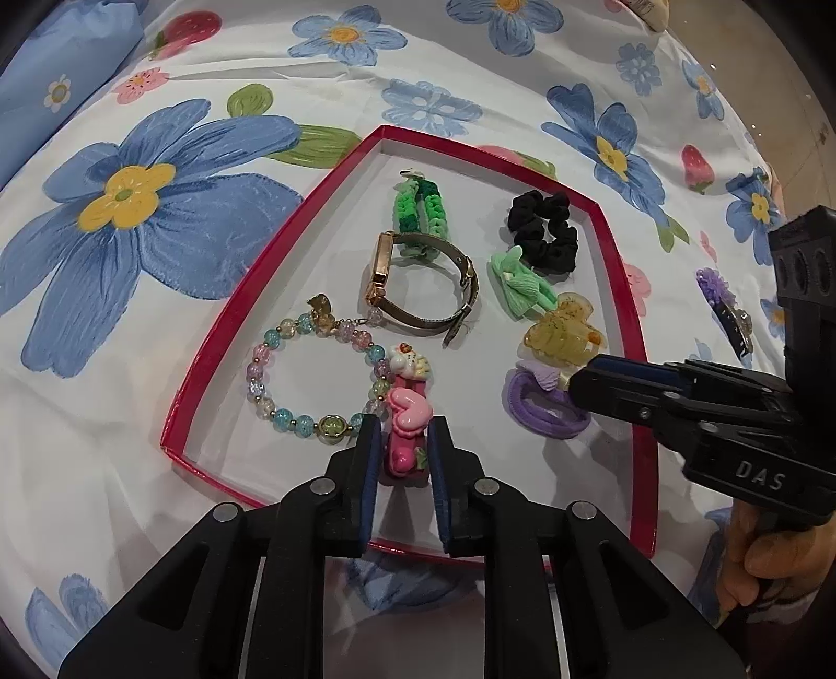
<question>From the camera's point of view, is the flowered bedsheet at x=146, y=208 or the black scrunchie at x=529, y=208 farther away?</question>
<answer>The black scrunchie.</answer>
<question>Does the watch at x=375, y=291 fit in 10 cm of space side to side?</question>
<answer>Yes.</answer>
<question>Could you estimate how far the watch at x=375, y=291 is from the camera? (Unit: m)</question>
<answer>0.153 m.</answer>
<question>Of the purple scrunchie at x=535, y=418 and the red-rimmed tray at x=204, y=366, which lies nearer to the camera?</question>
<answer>The red-rimmed tray.</answer>
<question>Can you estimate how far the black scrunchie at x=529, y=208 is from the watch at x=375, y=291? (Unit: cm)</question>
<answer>15.0 cm.</answer>
